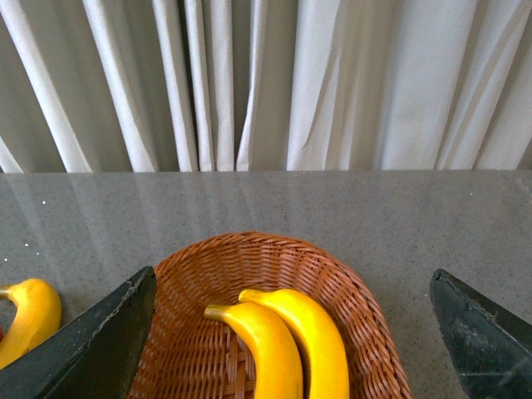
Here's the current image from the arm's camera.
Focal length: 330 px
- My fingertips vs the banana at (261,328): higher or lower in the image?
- Higher.
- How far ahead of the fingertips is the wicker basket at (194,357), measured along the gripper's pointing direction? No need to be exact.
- 12 centimetres.
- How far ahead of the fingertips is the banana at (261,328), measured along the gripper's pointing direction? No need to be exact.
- 12 centimetres.
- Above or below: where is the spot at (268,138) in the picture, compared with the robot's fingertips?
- Above.
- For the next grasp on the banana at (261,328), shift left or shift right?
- Left.
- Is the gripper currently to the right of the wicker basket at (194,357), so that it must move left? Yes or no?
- Yes.
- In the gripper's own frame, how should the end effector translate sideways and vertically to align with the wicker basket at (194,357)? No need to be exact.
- Left by 7 centimetres; down by 21 centimetres.
